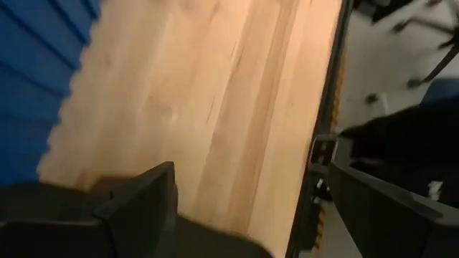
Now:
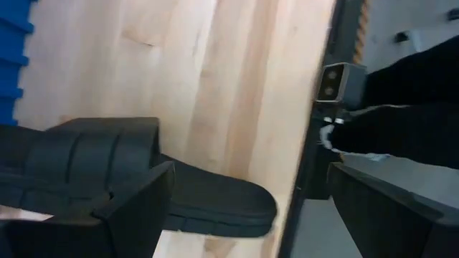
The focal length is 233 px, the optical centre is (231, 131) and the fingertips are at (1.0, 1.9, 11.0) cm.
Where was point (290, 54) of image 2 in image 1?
[288, 122]
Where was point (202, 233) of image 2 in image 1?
out of view
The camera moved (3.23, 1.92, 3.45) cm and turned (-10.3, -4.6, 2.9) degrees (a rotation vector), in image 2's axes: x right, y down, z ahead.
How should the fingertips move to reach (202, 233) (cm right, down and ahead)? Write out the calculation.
Same point in image 1: out of view, so can't triangulate
Estimated depth ≈ 19.2 cm
Right of the camera = (x − centre x) × depth ÷ focal length = (202 − 231) × 19.2 ÷ 233 = -2.4 cm
Down from the camera = (y − centre y) × depth ÷ focal length = (233 − 131) × 19.2 ÷ 233 = 8.4 cm
From the fingertips = (right, down, depth) − fingertips = (-2.4, 8.4, 19.2) − (1.0, 1.9, 11.0) = (-3.4, 6.5, 8.2) cm
Is that point where the fingertips would close? no
